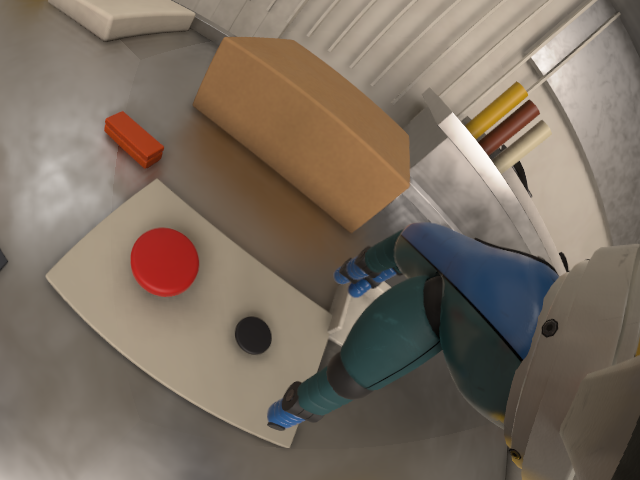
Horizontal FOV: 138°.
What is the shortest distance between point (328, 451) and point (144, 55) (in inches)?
27.03

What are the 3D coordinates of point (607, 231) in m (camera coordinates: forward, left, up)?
(1.069, -1.998, 0.059)

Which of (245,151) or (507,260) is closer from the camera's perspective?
(507,260)

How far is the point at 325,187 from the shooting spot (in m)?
0.39

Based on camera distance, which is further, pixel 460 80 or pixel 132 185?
pixel 460 80

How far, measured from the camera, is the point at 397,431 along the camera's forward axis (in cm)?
27.4

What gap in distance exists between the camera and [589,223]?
3.646ft

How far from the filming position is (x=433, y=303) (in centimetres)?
7.6

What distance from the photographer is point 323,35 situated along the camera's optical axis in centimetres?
104.7

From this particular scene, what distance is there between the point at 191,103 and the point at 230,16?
3.804ft

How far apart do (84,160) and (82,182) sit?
33 millimetres

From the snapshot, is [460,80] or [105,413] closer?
[105,413]

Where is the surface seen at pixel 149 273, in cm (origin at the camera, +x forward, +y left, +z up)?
(17.4, 13.0, -2.6)

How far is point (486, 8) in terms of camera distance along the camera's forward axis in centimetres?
71.6

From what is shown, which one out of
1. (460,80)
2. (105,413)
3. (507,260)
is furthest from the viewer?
(460,80)

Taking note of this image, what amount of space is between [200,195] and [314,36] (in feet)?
4.06

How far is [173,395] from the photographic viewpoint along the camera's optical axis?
169mm

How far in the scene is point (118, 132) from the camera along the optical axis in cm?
23.2

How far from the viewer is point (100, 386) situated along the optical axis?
134mm

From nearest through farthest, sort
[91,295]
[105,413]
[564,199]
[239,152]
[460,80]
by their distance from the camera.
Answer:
[105,413]
[91,295]
[239,152]
[460,80]
[564,199]

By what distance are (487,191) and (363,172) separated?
475 millimetres

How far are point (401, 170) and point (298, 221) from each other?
16.3 centimetres

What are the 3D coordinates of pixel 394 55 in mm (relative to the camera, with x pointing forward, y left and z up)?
(1025, -355, 880)
